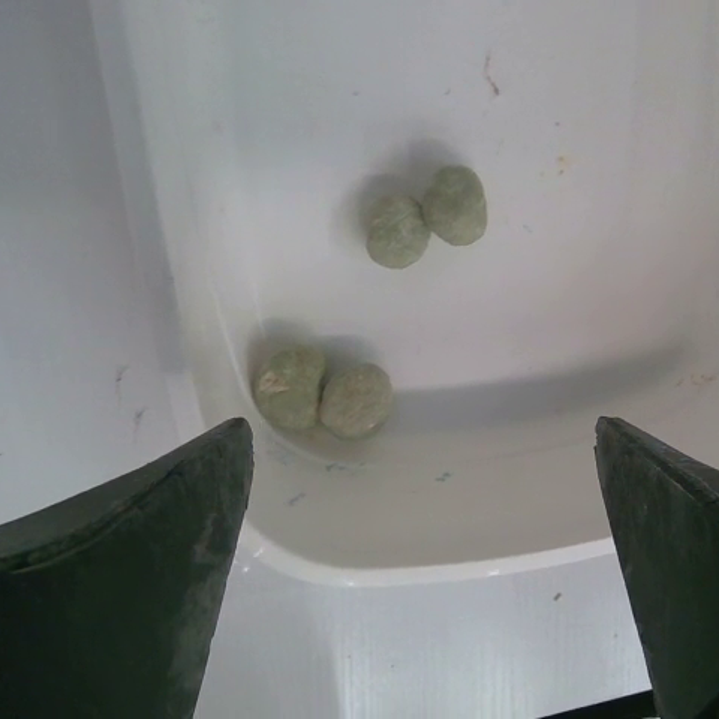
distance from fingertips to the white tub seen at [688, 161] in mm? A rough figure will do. 219
